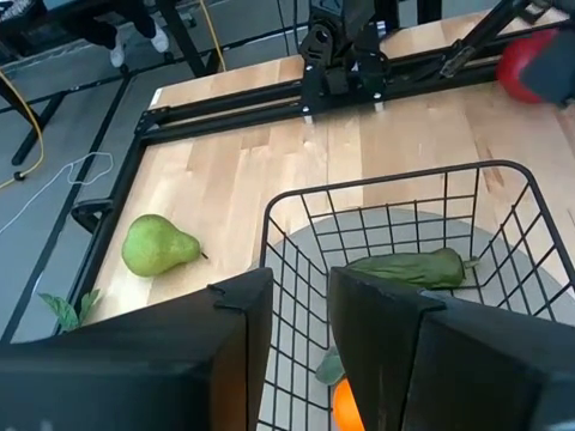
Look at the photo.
<question>How far away from the viewer does the spot at (238, 60) sit, in centimeters? Digits only.</question>
<answer>288.4</answer>
<question>Check which of the spot at (29, 82) and the spot at (568, 120) is farther from the camera.</question>
<answer>spot at (29, 82)</answer>
<question>Tell me if the spot at (258, 194) is farther away than the spot at (28, 181).</question>
<answer>no</answer>
